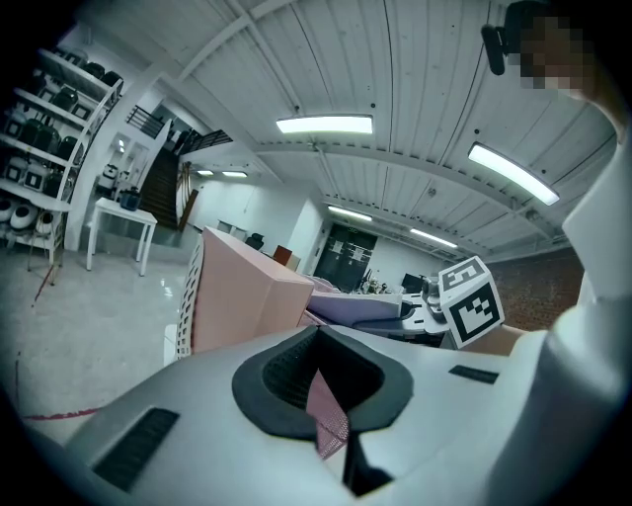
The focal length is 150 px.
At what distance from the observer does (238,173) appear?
150.42 inches

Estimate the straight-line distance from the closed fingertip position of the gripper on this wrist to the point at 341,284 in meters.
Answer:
4.555

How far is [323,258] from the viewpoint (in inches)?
186.53

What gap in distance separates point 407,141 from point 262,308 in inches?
93.14

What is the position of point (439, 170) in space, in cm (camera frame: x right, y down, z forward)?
(168.7, -112.5, 154.3)

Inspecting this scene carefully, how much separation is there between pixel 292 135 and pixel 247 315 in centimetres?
298.7

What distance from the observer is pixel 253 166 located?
3.738 metres

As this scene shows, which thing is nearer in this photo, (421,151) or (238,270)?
(238,270)

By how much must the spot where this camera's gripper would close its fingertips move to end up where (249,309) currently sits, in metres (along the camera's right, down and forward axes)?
(-0.067, -0.003, 0.009)

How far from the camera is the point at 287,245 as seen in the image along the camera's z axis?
3.484 meters

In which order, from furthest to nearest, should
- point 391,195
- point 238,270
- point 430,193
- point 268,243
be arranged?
1. point 268,243
2. point 391,195
3. point 430,193
4. point 238,270

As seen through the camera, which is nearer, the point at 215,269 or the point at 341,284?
the point at 215,269

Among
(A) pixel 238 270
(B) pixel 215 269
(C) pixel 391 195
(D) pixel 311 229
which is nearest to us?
(A) pixel 238 270

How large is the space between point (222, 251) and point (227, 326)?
9.0 centimetres

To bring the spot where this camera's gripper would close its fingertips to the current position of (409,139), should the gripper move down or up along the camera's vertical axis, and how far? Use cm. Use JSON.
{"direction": "up", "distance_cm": 149.0}

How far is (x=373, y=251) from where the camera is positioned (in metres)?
4.459

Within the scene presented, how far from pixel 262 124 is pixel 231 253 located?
308.8 centimetres

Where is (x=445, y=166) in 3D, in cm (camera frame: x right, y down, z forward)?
(180.3, -120.2, 151.9)

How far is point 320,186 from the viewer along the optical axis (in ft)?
12.377

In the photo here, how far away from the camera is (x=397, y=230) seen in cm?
398.1

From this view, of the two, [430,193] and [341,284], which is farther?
[341,284]

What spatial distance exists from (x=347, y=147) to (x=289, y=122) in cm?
99.9

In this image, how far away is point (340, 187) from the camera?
3474 millimetres

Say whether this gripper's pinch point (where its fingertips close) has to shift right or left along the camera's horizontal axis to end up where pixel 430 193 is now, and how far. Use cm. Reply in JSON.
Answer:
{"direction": "right", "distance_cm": 198.5}

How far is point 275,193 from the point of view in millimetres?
3804

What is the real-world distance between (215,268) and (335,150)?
255.3 cm

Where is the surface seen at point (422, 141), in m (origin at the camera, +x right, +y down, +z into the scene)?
(1.320, -1.388, 1.377)
